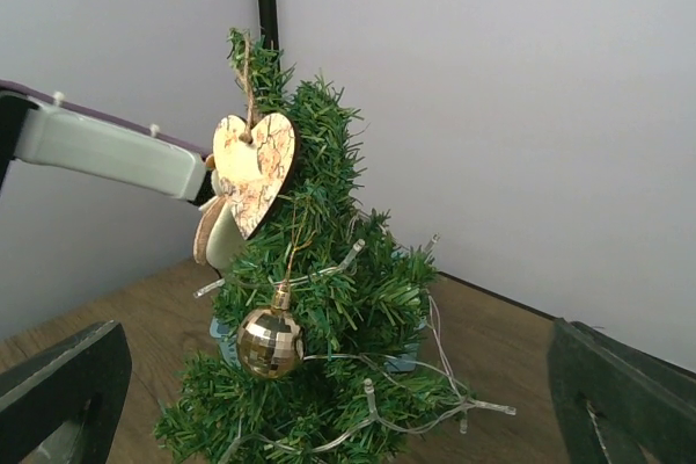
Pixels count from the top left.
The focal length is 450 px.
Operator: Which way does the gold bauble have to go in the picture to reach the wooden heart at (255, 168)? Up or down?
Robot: up
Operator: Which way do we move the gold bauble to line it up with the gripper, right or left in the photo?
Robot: right
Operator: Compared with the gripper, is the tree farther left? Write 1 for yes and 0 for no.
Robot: 1
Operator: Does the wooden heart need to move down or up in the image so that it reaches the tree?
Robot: down
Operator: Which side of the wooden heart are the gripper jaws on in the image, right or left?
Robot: right
